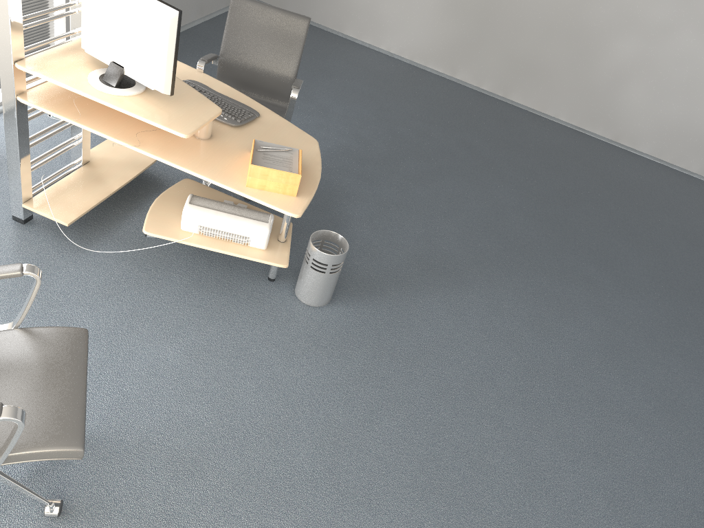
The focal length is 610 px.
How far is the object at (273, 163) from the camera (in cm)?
276.8
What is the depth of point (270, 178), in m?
2.772
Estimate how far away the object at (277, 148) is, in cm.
285.2
